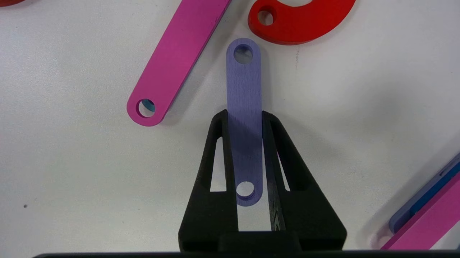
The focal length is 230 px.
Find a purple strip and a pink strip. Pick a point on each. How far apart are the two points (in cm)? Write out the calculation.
Purple strip: pixel (244, 107), depth: about 11.4 cm
Pink strip: pixel (176, 61), depth: about 11.5 cm
Difference in the image plane: about 4.1 cm
Depth difference = 11.5 - 11.4 = 0.1 cm
Total distance = sqrt(difference in the image plane^2 + depth difference^2) = sqrt(4.1^2 + 0.1^2) = 4.1 cm
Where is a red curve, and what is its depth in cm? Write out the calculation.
Location: (305, 21)
Opposite edges: (248, 22), (340, 22)
Apparent size = 340 - 248 = 92 px
Real size: about 4.9 cm
Depth = focal length * real size / apparent size = 230 * 4.9 / 92 = 12.2 cm
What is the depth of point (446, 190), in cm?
13.3
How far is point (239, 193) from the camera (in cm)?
13.7
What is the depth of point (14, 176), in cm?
12.9
